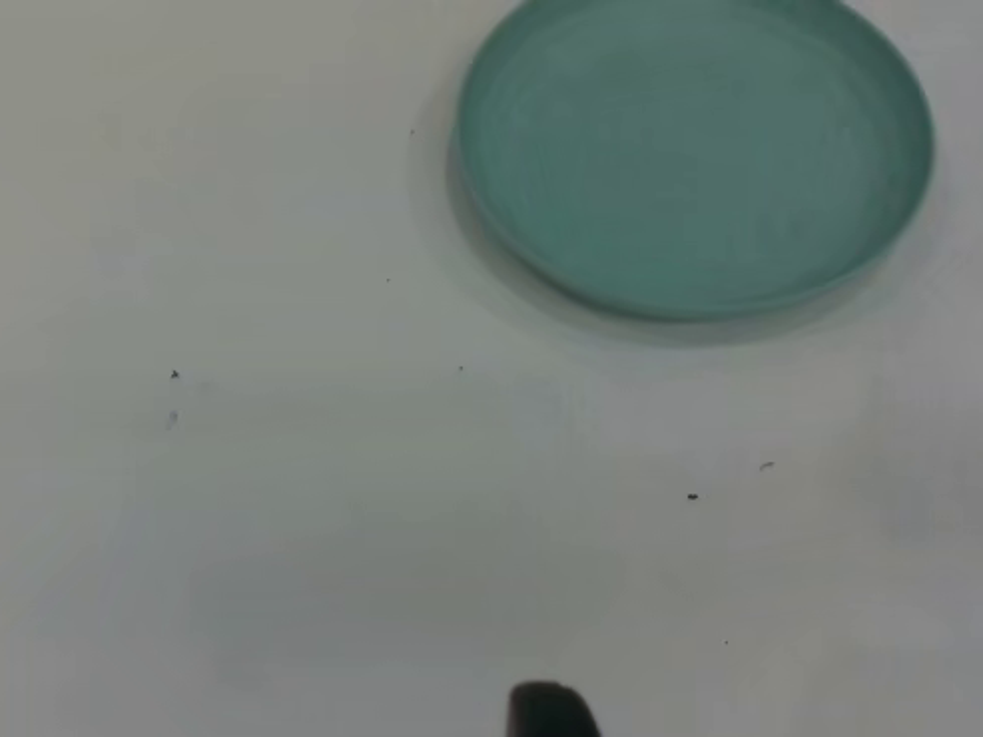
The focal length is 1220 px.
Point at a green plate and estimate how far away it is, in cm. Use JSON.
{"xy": [684, 158], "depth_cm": 54.7}
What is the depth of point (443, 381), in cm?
50.5
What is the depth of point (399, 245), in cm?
53.8
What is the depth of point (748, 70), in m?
0.57
